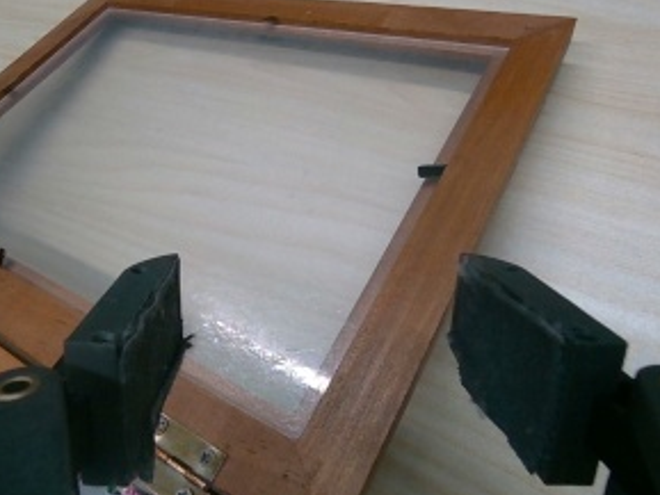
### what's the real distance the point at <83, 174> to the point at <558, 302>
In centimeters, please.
About 23 cm.

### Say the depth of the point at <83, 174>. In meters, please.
Its depth is about 0.24 m.

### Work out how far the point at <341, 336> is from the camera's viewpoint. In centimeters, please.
Somewhere near 13 cm.

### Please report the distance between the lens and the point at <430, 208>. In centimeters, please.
Around 15 cm.

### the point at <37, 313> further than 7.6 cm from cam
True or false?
True.

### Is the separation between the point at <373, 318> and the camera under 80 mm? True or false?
False.

